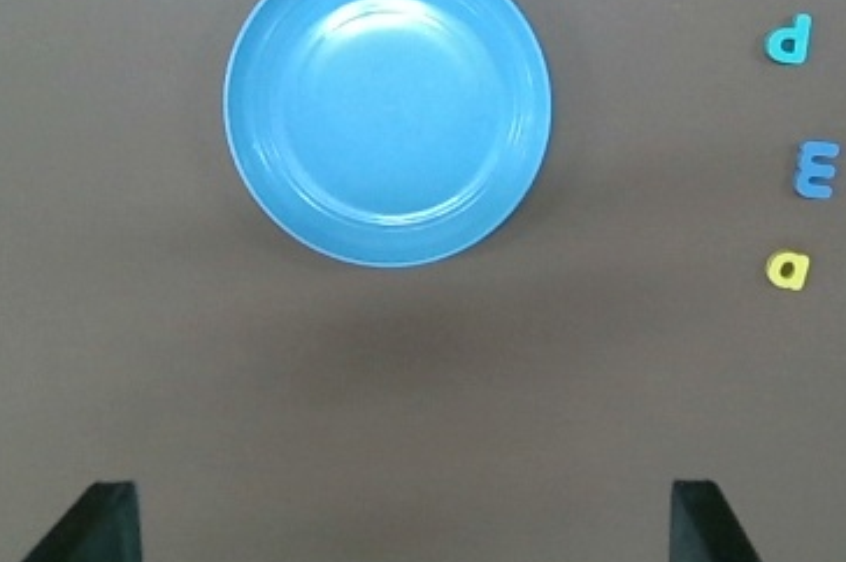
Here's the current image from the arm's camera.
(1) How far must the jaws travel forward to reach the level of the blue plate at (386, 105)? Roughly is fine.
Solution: 16 inches
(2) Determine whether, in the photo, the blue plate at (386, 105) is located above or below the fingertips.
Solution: above
